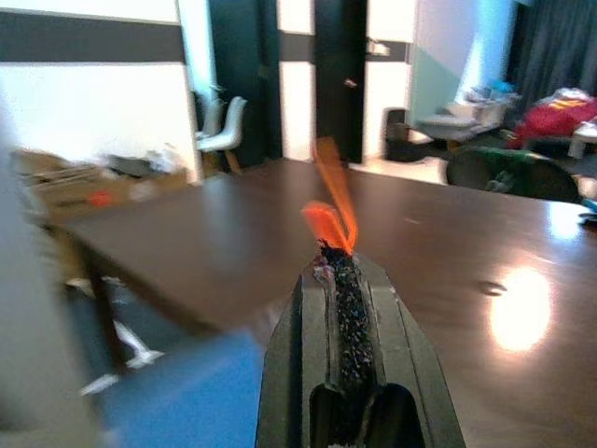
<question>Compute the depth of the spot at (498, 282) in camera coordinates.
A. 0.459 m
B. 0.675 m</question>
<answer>A</answer>
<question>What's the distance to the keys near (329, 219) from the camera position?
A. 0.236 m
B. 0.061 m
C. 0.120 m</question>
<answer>C</answer>
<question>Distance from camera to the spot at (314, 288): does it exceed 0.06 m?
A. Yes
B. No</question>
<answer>A</answer>
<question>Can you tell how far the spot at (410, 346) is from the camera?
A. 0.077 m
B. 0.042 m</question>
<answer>A</answer>
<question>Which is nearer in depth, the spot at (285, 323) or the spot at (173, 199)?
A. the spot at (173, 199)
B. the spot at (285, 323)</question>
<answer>B</answer>
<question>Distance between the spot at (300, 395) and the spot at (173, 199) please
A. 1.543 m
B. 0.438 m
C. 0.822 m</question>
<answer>C</answer>
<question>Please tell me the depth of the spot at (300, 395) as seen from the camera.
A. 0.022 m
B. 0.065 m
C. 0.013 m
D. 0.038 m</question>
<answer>B</answer>
